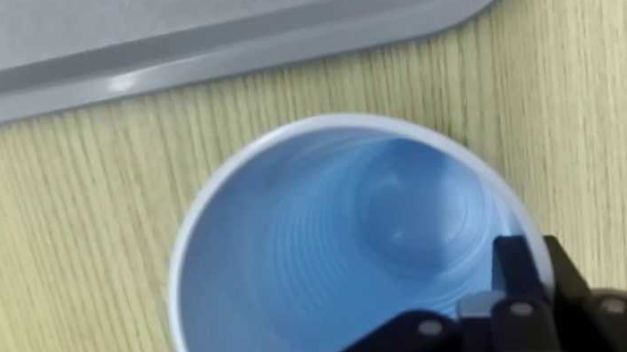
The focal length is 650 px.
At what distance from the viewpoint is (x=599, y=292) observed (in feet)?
0.414

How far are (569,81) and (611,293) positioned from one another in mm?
142

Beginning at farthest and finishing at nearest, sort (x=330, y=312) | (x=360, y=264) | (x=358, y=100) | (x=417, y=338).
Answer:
(x=358, y=100), (x=360, y=264), (x=330, y=312), (x=417, y=338)

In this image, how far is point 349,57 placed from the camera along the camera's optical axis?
26.2 centimetres

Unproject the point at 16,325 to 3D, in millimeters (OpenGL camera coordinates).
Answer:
(-135, -70, -322)

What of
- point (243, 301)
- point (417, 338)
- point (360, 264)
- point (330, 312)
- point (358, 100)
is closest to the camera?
point (417, 338)

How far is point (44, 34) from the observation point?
28.0 centimetres

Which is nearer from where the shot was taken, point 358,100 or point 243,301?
point 243,301

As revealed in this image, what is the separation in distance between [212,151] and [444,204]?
100 millimetres

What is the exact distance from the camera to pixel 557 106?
25.1cm

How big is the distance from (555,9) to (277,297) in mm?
150

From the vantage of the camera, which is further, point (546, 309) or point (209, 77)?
point (209, 77)

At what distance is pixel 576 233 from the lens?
10.30 inches

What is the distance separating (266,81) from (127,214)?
0.086 meters

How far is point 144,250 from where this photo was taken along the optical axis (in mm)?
300

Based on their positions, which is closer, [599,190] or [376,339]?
[376,339]

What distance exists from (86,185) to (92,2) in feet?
0.250

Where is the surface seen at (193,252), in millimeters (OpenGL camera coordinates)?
(-30, -20, -171)

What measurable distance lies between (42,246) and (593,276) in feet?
0.793

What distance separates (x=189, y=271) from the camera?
6.74 inches

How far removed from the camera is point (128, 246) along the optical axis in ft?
0.987

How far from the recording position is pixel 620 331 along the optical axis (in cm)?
10.9

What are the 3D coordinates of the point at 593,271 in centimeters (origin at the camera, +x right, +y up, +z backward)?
(11.9, -4.1, -26.4)
